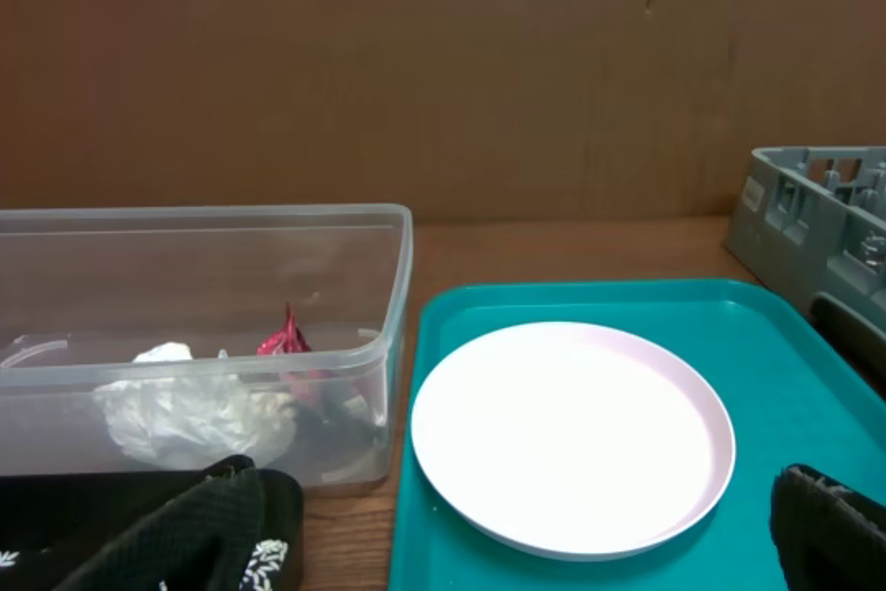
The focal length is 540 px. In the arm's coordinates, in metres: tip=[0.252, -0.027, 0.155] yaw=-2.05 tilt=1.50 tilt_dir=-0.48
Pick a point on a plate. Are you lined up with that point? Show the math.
Plate: at (575, 448)
Going straight down, the gripper lands: below the picture
Offset right in the picture ~ 0.038 m
Offset up in the picture ~ 0.161 m
Picture right, in the arm's axes = (cos(yaw), sin(yaw)) = (cos(-2.05), sin(-2.05)) = (-0.461, -0.887)
Picture up, in the arm's axes = (-sin(yaw), cos(yaw)) = (0.887, -0.461)
Move = offset right * picture right + offset up * picture up = 0.038 * (-0.461, -0.887) + 0.161 * (0.887, -0.461) = (0.125, -0.108) m
Target = tip + move = (0.252, -0.027) + (0.125, -0.108) = (0.377, -0.135) m
Length of the move = sqrt(0.125**2 + (-0.108)**2) = 0.165 m
Lined up (within 0.02 m)? 0.165 >= 0.02, so no
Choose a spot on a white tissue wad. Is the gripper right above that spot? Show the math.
White tissue wad: at (184, 421)
Going straight down, the gripper lands: below the picture
Offset right in the picture ~ -0.151 m
Offset up in the picture ~ 0.117 m
Picture right, in the arm's axes = (cos(yaw), sin(yaw)) = (cos(-2.05), sin(-2.05)) = (-0.461, -0.887)
Picture up, in the arm's axes = (-sin(yaw), cos(yaw)) = (0.887, -0.461)
Move = offset right * picture right + offset up * picture up = -0.151 * (-0.461, -0.887) + 0.117 * (0.887, -0.461) = (0.173, 0.080) m
Target = tip + move = (0.252, -0.027) + (0.173, 0.080) = (0.425, 0.053) m
Length of the move = sqrt(0.173**2 + 0.080**2) = 0.191 m
Lined up (within 0.02 m)? 0.191 >= 0.02, so no
